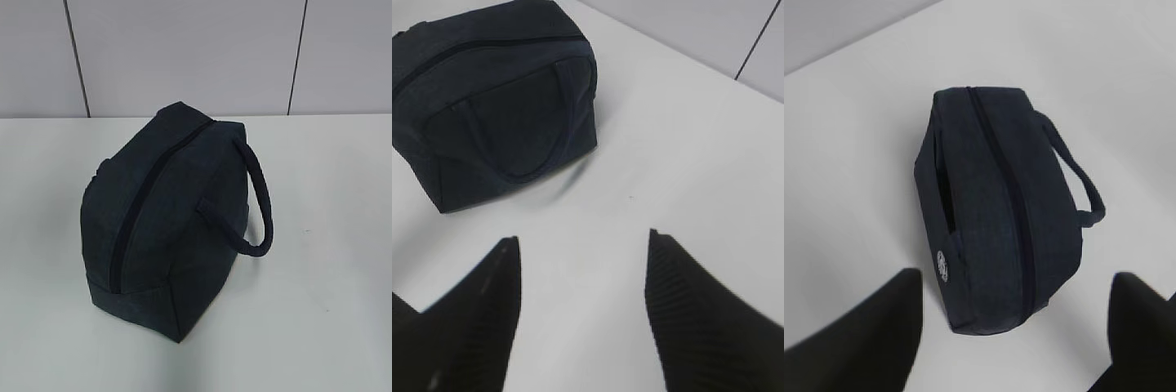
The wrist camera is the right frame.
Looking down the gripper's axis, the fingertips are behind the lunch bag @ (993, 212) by 18.4 cm.
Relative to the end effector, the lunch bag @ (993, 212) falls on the left.
